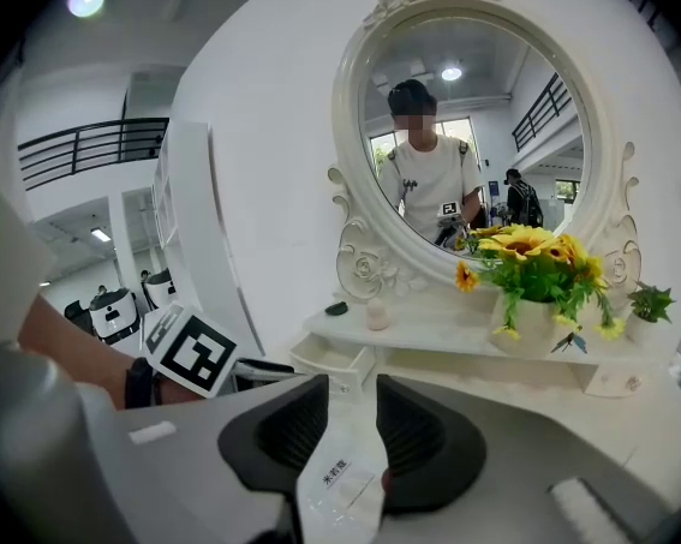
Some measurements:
Operator: Is the point at (432, 243) set back farther from the camera than the point at (274, 353)?
Robot: No.
Operator: How far is the point at (455, 368) from where the picture was taken? In centimetres, please.
Robot: 28
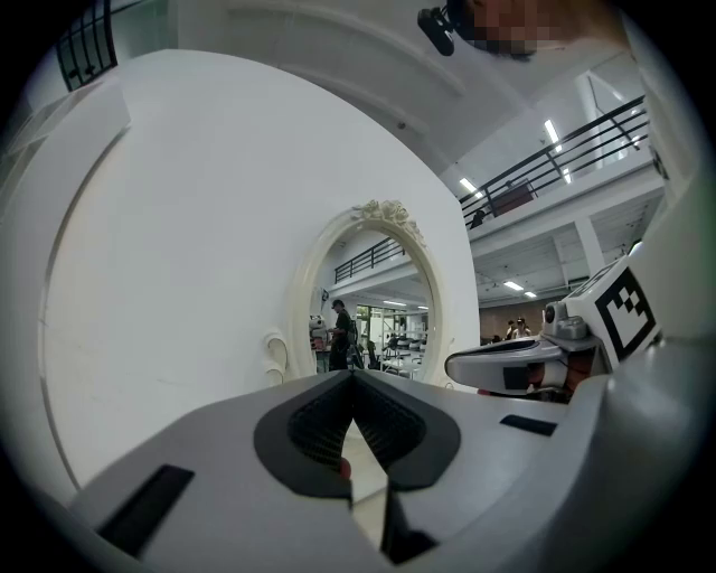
Operator: Is the point at (471, 217) set back farther from the camera than the point at (225, 370)?
Robot: Yes.
Operator: How far is the point at (331, 278) from where the picture was taken? In centimetres, please.
Robot: 41
